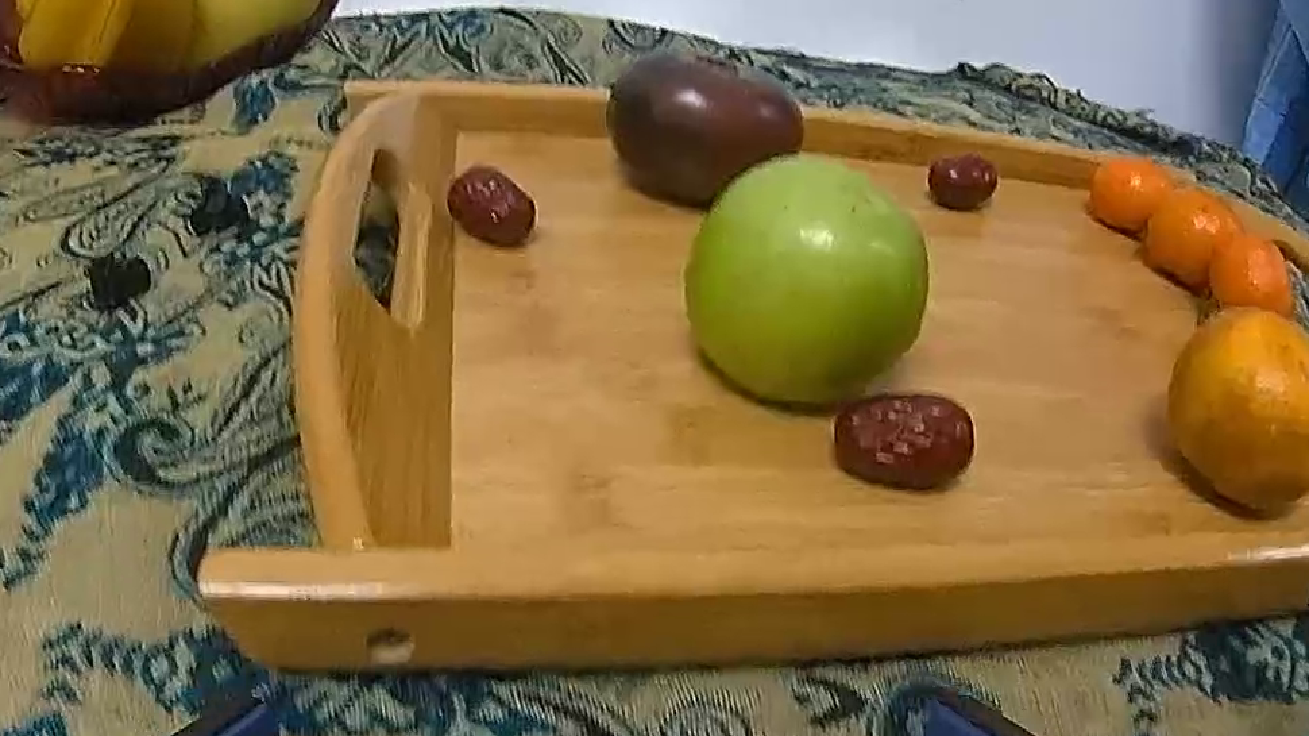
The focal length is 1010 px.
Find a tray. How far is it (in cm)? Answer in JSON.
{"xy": [533, 477], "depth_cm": 21.8}
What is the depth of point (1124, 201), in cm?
36.5
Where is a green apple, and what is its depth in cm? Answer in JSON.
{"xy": [803, 264], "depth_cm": 21.9}
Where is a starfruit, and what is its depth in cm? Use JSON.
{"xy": [114, 2], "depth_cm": 36.8}
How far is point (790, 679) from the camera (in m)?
0.195
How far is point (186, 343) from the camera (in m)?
0.255
